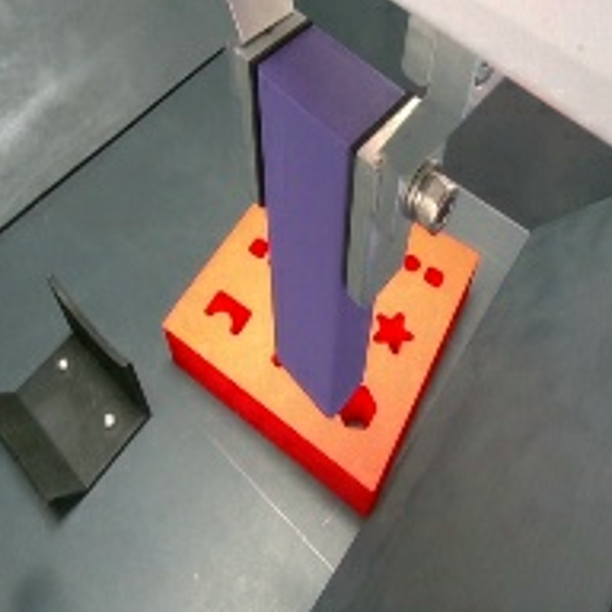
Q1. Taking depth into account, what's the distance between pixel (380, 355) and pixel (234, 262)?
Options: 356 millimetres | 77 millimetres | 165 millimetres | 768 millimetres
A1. 165 millimetres

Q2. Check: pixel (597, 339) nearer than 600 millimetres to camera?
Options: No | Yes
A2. Yes

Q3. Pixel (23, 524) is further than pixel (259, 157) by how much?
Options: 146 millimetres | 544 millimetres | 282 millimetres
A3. 282 millimetres

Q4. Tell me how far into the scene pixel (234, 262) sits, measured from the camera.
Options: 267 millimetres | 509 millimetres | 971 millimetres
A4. 509 millimetres

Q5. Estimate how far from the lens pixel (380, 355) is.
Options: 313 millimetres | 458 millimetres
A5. 458 millimetres

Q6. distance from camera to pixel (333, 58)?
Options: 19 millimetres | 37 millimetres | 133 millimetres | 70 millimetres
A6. 133 millimetres

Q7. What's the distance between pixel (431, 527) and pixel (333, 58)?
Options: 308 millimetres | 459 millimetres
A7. 308 millimetres

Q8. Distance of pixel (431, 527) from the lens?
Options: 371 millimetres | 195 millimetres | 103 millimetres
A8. 371 millimetres

